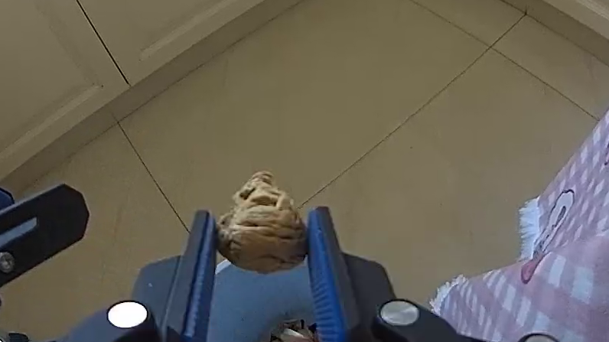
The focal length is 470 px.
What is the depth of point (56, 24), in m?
0.899
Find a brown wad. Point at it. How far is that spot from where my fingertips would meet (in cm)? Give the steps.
Where the fingertips would meet: at (262, 236), depth: about 12.9 cm
Brown wad: at (260, 240), depth: about 11.8 cm
Forward = object depth - fingertip depth = 11.8 - 12.9 = -1.1 cm
Right of the fingertips: about -0.1 cm
Down from the fingertips: about -0.2 cm
Distance = sqrt(forward^2 + right^2 + down^2) = sqrt((-1.1)^2 + (-0.1)^2 + (-0.2)^2) = 1.1 cm
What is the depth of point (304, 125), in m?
1.005
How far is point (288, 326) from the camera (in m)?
0.670
